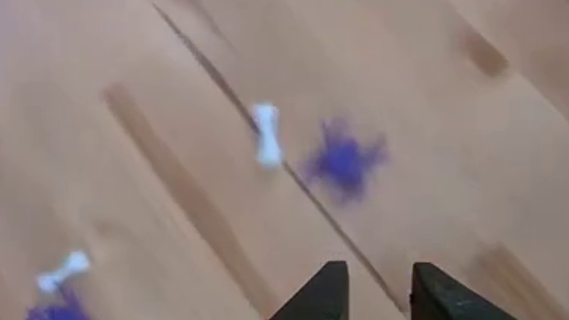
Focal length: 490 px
<question>Tap the white bone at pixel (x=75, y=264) on its side nearest the purple spider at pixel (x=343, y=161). Does it scoot right or left as the camera sees it?
1. left
2. right</question>
<answer>1</answer>
<question>From the camera's point of view, which way should the gripper move to reach the white bone, left or right?
1. right
2. left</question>
<answer>2</answer>
<question>Suppose the wrist-camera picture is spun 180 degrees. Of the purple spider or the white bone, which ends up closer to the image's top?
1. the purple spider
2. the white bone</question>
<answer>2</answer>
